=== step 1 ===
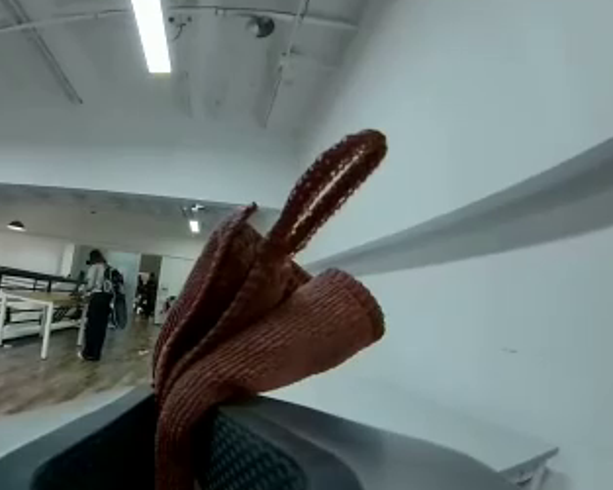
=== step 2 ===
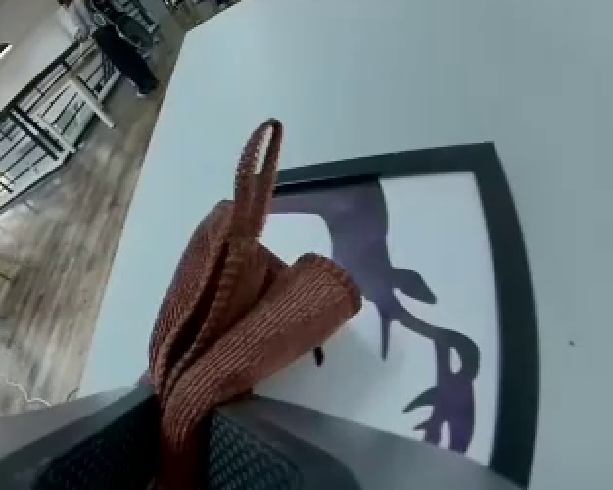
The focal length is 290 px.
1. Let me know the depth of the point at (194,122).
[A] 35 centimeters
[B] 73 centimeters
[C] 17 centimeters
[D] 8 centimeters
A
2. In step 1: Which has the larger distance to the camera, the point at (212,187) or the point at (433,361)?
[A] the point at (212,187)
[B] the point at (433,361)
A
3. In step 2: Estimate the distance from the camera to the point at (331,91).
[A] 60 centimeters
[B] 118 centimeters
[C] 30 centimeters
C
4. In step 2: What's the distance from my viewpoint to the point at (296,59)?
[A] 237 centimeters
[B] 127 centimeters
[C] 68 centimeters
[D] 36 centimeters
D
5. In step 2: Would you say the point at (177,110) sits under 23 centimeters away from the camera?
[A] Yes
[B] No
B
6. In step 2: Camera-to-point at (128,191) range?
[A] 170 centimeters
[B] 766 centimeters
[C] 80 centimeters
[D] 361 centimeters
A
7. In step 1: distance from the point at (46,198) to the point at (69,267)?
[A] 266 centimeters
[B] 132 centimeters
B
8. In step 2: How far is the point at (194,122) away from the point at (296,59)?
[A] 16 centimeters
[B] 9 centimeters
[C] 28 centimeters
A
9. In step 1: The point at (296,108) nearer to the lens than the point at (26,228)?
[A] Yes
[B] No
A
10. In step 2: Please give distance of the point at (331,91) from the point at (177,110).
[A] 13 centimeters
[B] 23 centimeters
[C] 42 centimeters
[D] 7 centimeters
B
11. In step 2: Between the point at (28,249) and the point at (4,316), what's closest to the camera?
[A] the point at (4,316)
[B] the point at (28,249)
A
